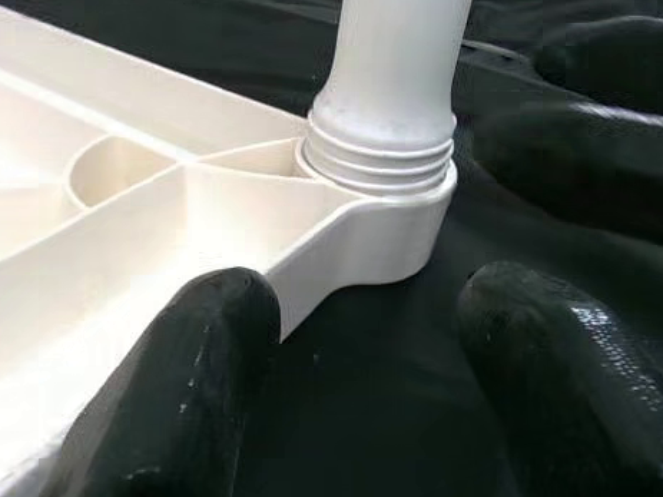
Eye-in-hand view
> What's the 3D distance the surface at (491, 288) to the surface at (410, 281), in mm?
119 mm.
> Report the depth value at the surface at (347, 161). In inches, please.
7.0 in.
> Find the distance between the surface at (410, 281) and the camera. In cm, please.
21.0 cm.
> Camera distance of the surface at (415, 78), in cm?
16.9 cm.
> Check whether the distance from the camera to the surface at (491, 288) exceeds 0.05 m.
Yes.
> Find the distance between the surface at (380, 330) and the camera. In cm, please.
19.0 cm.
